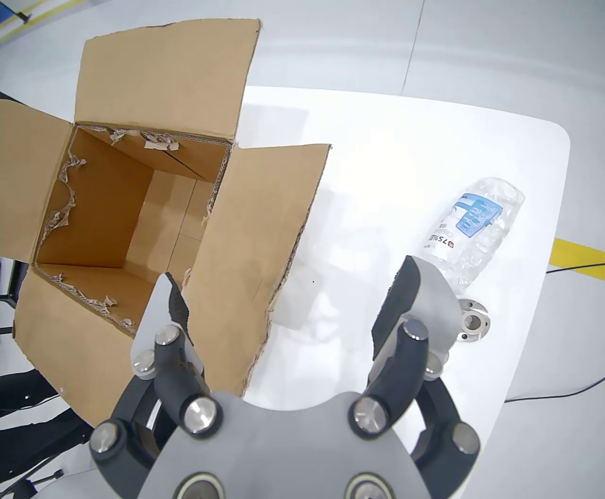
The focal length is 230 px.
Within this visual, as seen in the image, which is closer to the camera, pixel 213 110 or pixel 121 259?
pixel 213 110

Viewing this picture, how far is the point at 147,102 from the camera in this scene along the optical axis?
26.2 cm

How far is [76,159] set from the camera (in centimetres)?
33.4

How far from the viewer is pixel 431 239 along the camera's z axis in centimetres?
28.0

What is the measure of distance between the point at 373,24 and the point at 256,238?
4.724ft

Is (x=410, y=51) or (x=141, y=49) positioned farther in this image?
(x=410, y=51)

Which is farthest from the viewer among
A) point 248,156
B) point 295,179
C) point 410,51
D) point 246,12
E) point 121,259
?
point 246,12

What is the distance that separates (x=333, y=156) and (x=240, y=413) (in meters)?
0.38

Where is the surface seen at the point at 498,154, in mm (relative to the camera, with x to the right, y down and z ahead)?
(289, -135, 303)

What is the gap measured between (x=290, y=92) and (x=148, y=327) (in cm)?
45.6

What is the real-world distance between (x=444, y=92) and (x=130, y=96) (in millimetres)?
1125

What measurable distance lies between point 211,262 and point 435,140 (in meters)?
0.36

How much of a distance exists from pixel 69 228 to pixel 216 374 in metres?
0.37

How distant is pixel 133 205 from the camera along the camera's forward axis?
445 millimetres

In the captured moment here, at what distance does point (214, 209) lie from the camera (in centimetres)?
23.4

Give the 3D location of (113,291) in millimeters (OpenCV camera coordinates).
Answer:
(-278, 63, 341)

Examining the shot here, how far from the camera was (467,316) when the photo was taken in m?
0.29

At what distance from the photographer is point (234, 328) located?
0.20 meters

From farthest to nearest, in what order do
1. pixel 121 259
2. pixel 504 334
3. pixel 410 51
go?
pixel 410 51, pixel 121 259, pixel 504 334

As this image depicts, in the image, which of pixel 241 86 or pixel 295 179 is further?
pixel 241 86

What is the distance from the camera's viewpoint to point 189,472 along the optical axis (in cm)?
4.7

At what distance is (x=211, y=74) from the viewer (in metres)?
0.23

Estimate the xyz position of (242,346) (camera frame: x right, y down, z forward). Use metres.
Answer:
(-0.045, 0.082, 0.192)
